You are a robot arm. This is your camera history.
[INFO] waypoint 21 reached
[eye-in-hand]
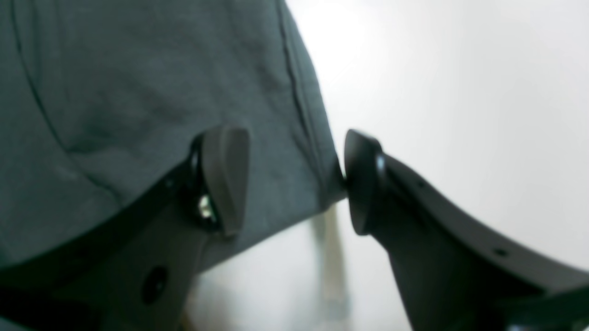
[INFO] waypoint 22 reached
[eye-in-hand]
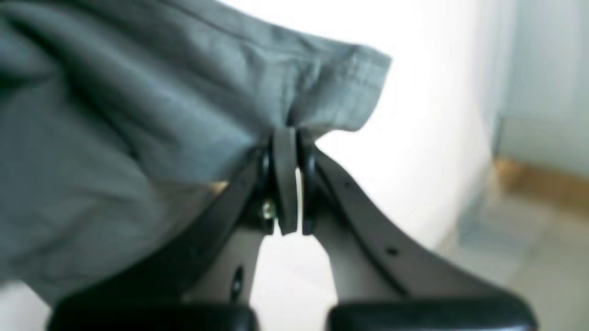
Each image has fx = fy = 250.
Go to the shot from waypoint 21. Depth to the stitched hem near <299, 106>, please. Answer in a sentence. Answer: I'd estimate 12.1 cm.
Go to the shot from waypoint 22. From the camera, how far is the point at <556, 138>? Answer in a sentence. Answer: The camera is 41.4 cm from the point at <556, 138>.
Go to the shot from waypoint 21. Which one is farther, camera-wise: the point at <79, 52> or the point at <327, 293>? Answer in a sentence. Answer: It's the point at <327, 293>.
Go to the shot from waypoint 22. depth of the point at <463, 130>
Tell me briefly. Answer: Roughly 43.0 cm from the viewpoint.
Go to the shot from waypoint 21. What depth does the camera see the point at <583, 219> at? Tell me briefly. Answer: 16.6 cm.
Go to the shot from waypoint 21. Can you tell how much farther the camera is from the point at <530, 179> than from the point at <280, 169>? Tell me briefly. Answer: 3.3 cm.
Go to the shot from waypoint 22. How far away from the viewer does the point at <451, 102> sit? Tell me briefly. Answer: Approximately 37.7 cm.
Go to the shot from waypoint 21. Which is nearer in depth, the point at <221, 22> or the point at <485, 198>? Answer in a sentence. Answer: Pretty sure it's the point at <221, 22>.
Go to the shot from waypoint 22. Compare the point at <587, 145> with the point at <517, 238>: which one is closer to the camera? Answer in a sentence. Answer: The point at <587, 145> is closest.
